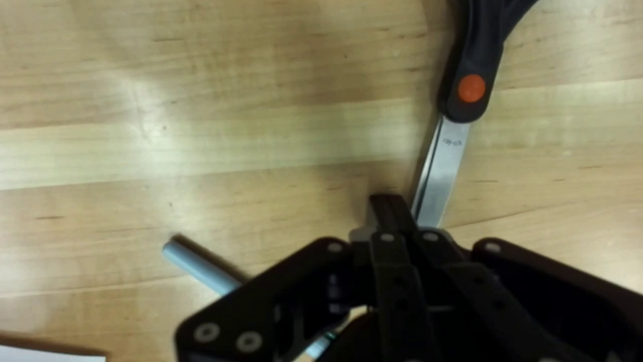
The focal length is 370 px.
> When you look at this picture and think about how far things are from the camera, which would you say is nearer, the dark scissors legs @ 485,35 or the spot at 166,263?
The dark scissors legs @ 485,35.
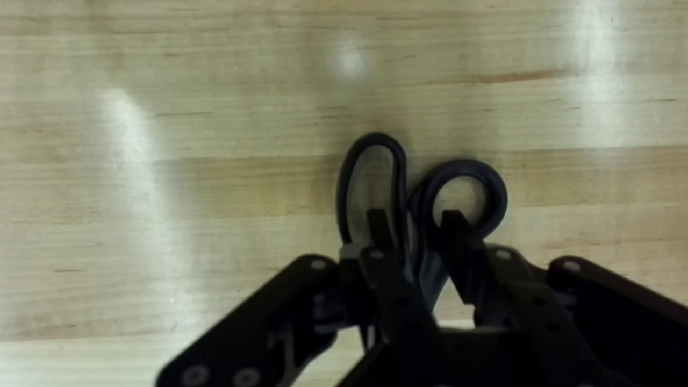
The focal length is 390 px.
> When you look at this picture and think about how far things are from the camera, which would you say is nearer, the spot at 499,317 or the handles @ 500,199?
The spot at 499,317.
